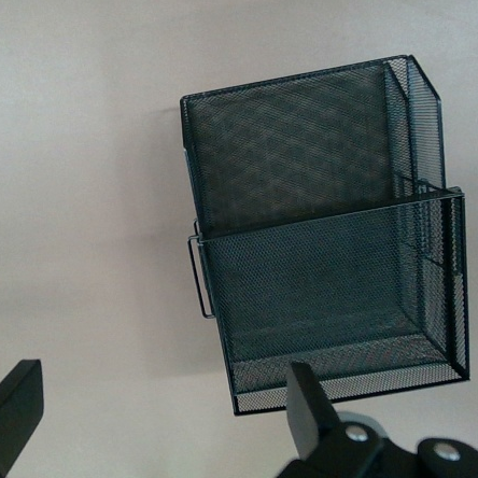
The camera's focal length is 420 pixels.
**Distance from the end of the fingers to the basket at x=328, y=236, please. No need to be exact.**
42 centimeters.

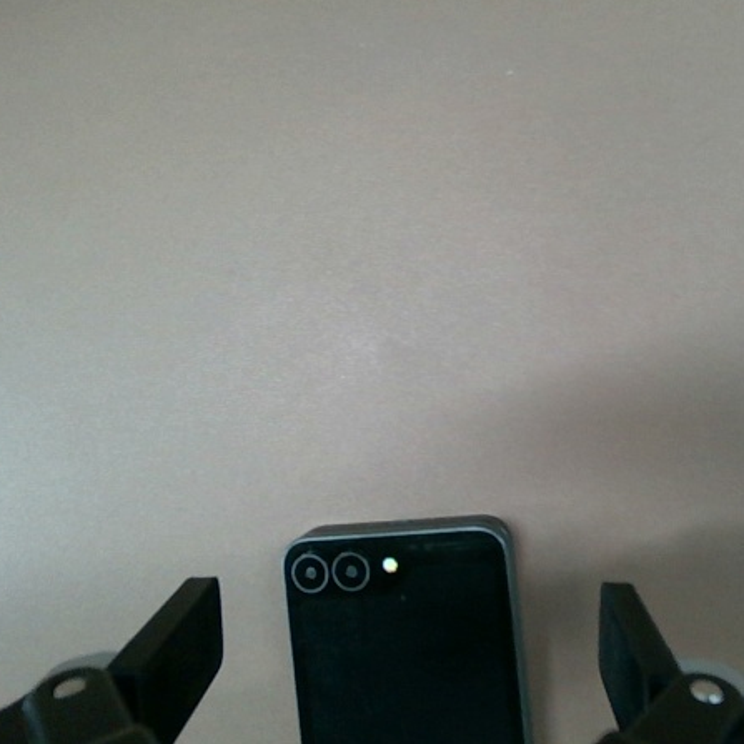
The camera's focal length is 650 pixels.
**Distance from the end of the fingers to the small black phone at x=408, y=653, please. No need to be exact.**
5 centimeters.

